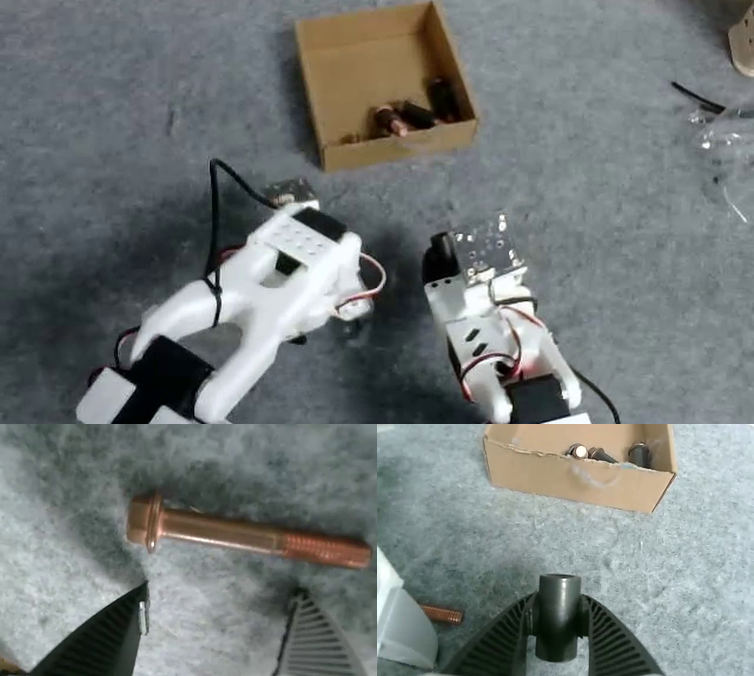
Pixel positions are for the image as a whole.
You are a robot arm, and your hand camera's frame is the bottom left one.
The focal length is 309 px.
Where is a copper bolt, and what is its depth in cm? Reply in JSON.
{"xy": [246, 538], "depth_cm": 9.7}
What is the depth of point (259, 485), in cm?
9.2
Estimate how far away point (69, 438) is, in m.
0.10
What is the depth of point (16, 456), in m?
0.10
